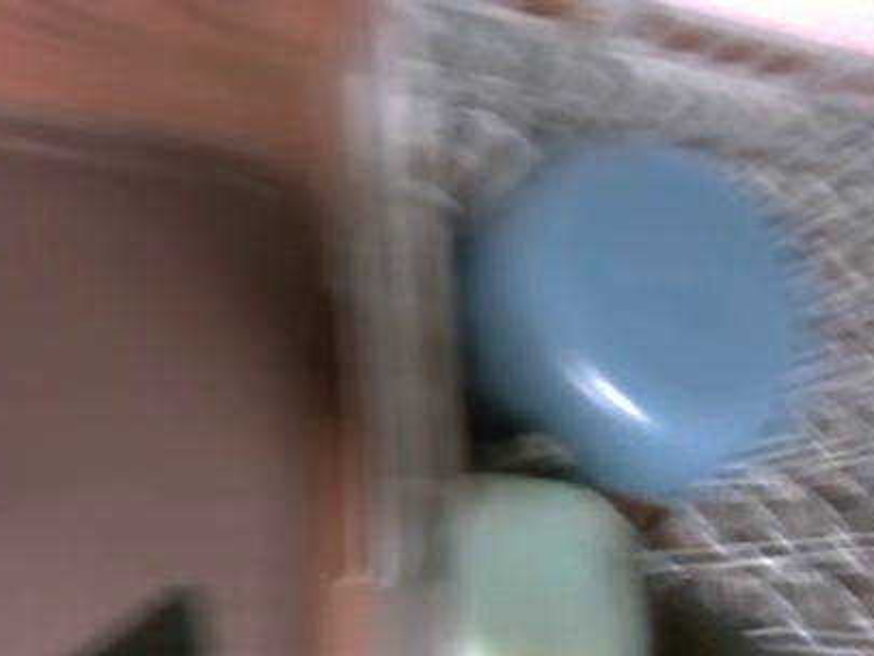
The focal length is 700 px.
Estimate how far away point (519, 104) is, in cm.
43.1
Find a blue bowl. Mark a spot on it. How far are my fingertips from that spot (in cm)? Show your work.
Where the fingertips would meet: pixel (415, 642), depth ≈ 9.5 cm
Blue bowl: pixel (635, 301), depth ≈ 33.4 cm
Ahead = object depth − fingertip depth = 33.4 − 9.5 = 23.9 cm
Right of the fingertips ≈ 10.5 cm
Down from the fingertips ≈ -7.5 cm
Distance = √(ahead² + right² + down²) = √(23.9² + 10.5² + (-7.5)²) = 27.2 cm
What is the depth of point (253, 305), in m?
0.378
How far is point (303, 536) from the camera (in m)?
0.351
